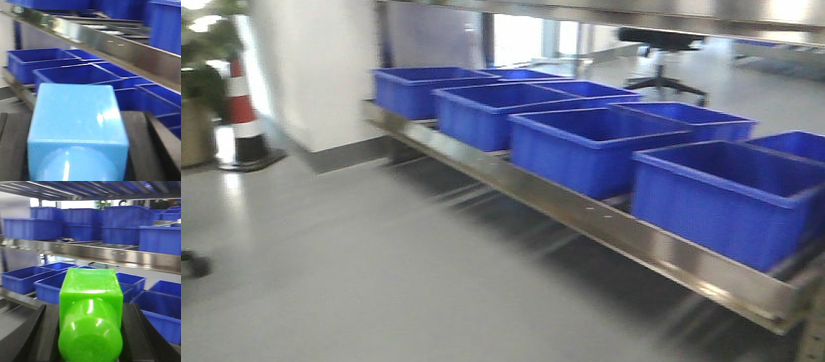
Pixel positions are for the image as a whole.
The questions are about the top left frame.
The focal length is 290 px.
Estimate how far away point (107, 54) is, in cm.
96.9
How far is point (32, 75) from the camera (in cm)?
211.6
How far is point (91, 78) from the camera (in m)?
2.15
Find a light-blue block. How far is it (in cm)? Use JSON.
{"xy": [78, 120], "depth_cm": 9.7}
